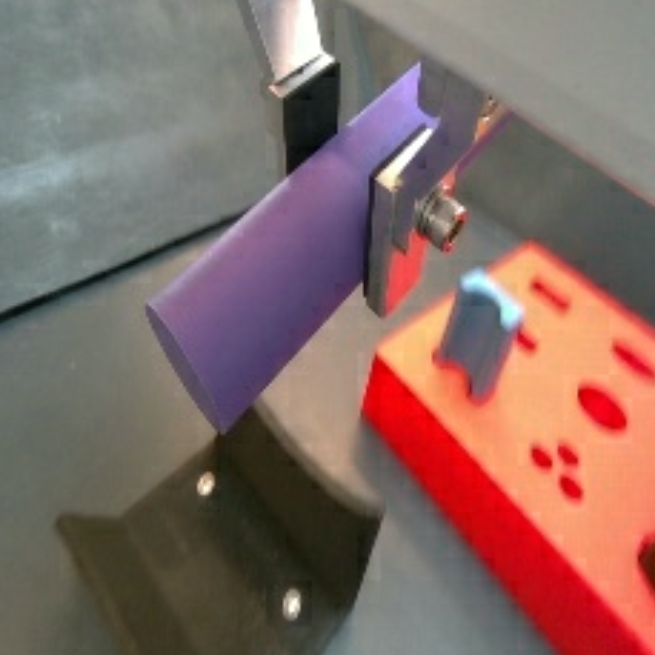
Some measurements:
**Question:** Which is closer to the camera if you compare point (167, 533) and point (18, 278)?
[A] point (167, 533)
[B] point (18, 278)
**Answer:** [A] point (167, 533)

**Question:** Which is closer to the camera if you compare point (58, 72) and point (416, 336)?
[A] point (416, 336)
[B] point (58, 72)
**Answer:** [A] point (416, 336)

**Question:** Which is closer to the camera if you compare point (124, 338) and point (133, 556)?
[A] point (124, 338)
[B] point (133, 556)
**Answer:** [B] point (133, 556)

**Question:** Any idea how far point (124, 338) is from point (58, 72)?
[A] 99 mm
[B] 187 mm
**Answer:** [B] 187 mm

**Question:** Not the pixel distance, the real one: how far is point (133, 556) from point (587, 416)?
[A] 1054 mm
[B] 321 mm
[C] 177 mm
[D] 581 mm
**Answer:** [B] 321 mm

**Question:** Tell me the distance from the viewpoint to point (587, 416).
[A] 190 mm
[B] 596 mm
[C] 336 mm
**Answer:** [C] 336 mm

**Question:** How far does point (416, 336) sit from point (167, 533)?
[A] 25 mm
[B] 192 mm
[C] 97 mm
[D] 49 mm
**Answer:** [B] 192 mm

